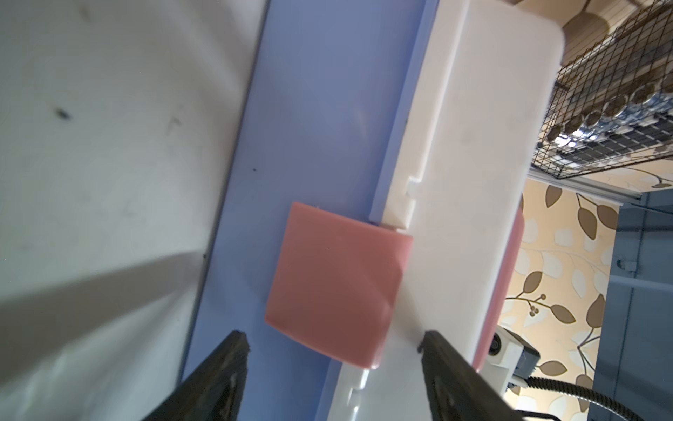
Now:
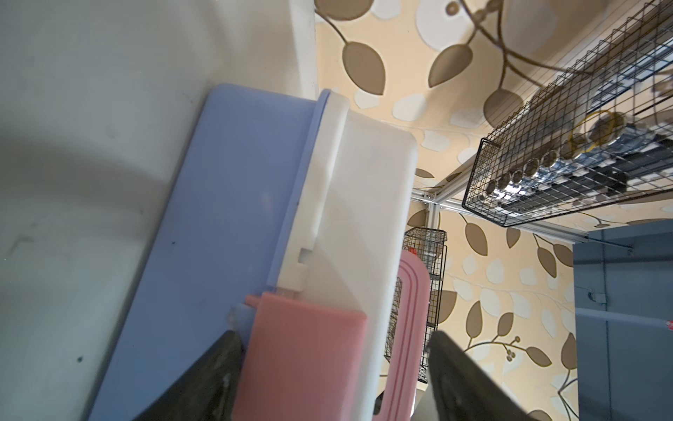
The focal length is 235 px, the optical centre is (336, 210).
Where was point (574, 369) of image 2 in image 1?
[598, 328]
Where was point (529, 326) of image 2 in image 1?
[557, 286]
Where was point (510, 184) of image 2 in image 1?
[581, 128]
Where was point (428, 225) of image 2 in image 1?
hidden
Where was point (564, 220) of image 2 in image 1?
[618, 178]
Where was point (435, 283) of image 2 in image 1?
hidden
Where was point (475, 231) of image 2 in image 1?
hidden
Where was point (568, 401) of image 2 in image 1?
[587, 355]
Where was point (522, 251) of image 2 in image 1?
[561, 211]
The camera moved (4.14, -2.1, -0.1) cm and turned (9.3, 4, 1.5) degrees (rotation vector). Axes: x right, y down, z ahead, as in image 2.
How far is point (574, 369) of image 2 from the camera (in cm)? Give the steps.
In image 1: (598, 328)
Lens distortion: small, but non-square pixels can throw off triangulation
Depth by eye ~ 73.0 cm
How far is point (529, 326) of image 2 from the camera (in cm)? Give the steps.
In image 1: (557, 286)
Lens distortion: small, but non-square pixels can throw off triangulation
Depth by eye ~ 75.7 cm
